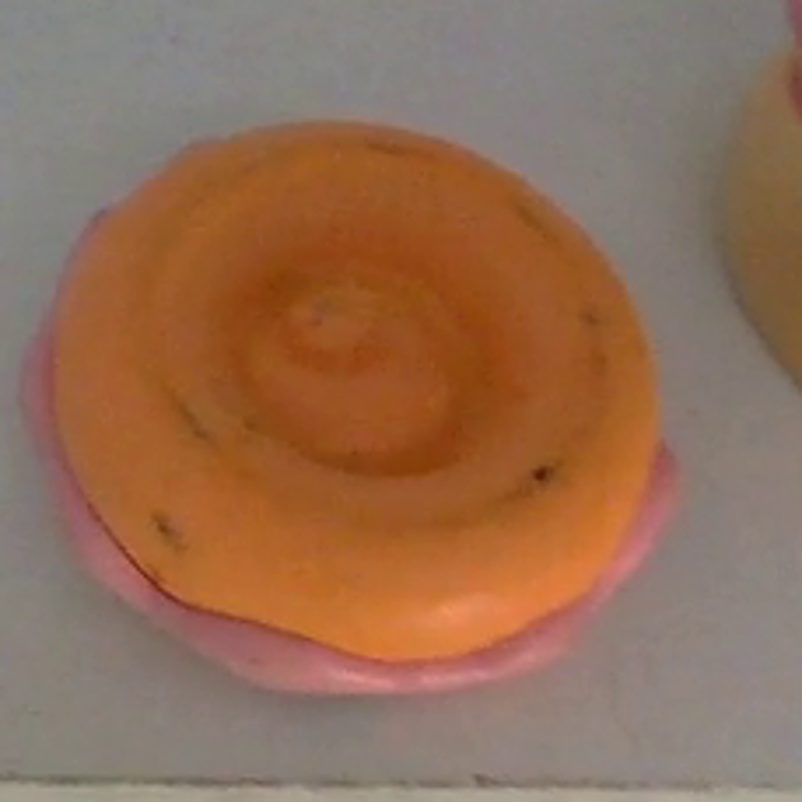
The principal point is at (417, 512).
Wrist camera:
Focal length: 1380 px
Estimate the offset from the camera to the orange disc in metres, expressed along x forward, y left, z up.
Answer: (0.126, 0.006, 0.011)
